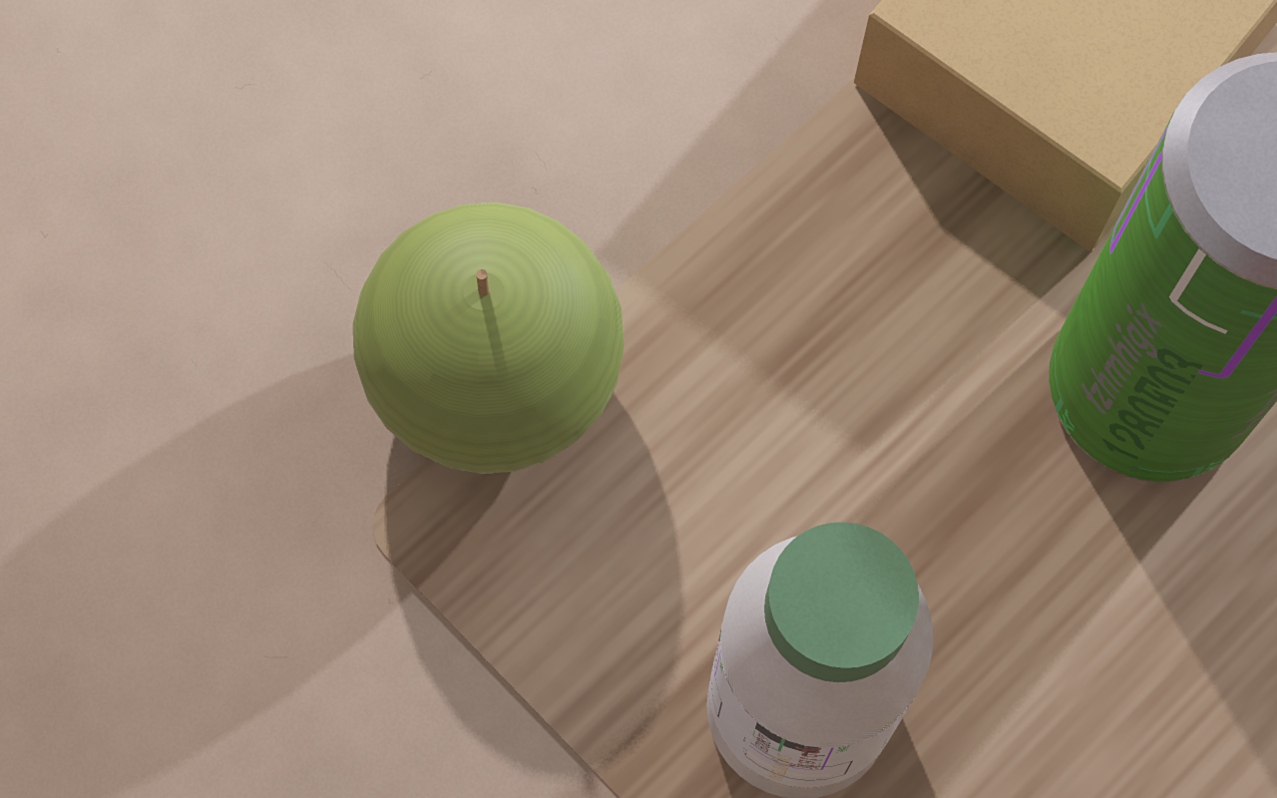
Calculate the distance from the can located at (1183, 293) to the bottle located at (818, 659). In cm, please. ~11.0 centimeters
How far back from the lens is the spot at (506, 339)? In cm, please. The depth is 53.6 centimeters.
Need depth of the bottle located at (818, 659) from the camera. In cm, please. Roughly 46.4 centimeters from the viewpoint.
So which is further, the can located at (1183, 293) or the spot at (605, 247)? The spot at (605, 247), I'd say.
